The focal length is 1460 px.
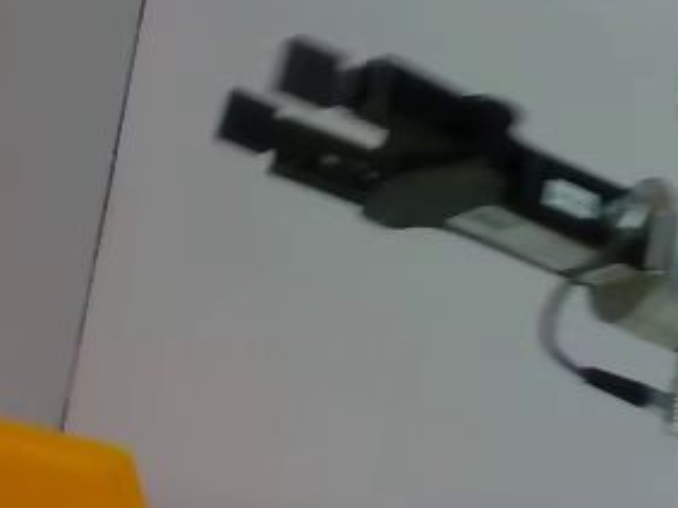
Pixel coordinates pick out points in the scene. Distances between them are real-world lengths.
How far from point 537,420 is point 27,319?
0.287 m

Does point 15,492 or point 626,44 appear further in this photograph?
point 626,44

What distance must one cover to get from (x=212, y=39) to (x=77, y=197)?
0.119 m

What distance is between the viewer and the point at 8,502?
0.555m

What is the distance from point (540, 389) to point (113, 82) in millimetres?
302

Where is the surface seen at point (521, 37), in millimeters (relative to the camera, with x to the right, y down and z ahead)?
(103, -123, 815)

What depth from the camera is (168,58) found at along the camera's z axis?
864mm

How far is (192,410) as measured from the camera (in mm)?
868

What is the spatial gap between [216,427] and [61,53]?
23.3 centimetres

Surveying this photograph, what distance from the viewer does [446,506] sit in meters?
0.836

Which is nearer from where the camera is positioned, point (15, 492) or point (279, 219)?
point (15, 492)

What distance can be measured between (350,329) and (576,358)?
130 mm

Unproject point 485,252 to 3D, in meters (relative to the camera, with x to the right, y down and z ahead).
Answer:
(0.083, 0.000, 0.825)

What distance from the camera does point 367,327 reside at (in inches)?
33.19

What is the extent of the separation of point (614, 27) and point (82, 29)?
11.55 inches

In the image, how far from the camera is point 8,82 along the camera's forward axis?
2.467 ft

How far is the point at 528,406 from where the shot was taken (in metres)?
0.823

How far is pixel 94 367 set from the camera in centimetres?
88.0

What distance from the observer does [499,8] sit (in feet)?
2.681

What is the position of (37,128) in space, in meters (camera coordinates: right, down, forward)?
(-0.159, -0.067, 0.787)
